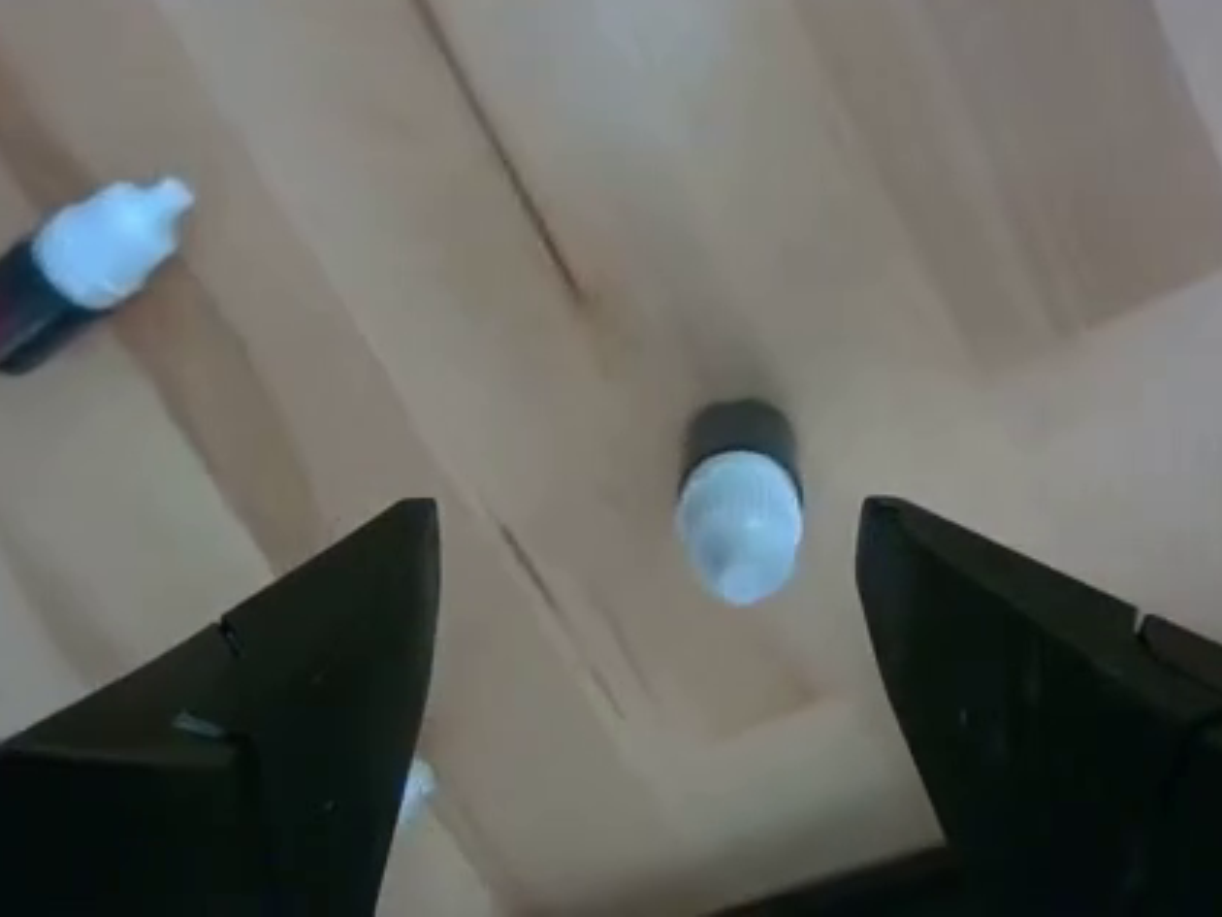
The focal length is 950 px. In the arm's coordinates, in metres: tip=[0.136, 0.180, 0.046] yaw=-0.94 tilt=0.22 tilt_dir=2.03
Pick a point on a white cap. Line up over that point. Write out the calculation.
White cap: at (737, 510)
Going straight down, the gripper lands at: (715, 394)
Gap right in the image ~ 0.006 m
Gap up in the image ~ -0.007 m
Image right, in the arm's axes = (cos(yaw), sin(yaw)) = (cos(-0.94), sin(-0.94)) = (0.590, -0.808)
Image up, in the arm's axes = (-sin(yaw), cos(yaw)) = (0.808, 0.590)
Move = gap right * image right + gap up * image up = 0.006 * (0.590, -0.808) + (-0.007) * (0.808, 0.590) = (-0.002, -0.009) m
Goal = tip + move = (0.136, 0.180) + (-0.002, -0.009) = (0.134, 0.171) m
Length of the move = sqrt((-0.002)**2 + (-0.009)**2) = 0.009 m
Lined up before moving (within 0.02 m)? 0.009 < 0.02, so yes
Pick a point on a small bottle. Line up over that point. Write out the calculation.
Small bottle: at (97, 248)
Going straight down, the gripper lands at: (715, 394)
Gap right in the image ~ -0.103 m
Gap up in the image ~ 0.024 m
Image right, in the arm's axes = (cos(yaw), sin(yaw)) = (cos(-0.94), sin(-0.94)) = (0.590, -0.808)
Image up, in the arm's axes = (-sin(yaw), cos(yaw)) = (0.808, 0.590)
Move = gap right * image right + gap up * image up = -0.103 * (0.590, -0.808) + 0.024 * (0.808, 0.590) = (-0.041, 0.097) m
Goal = tip + move = (0.136, 0.180) + (-0.041, 0.097) = (0.095, 0.277) m
Length of the move = sqrt((-0.041)**2 + 0.097**2) = 0.105 m
Lined up before moving (within 0.02 m)? 0.105 >= 0.02, so no
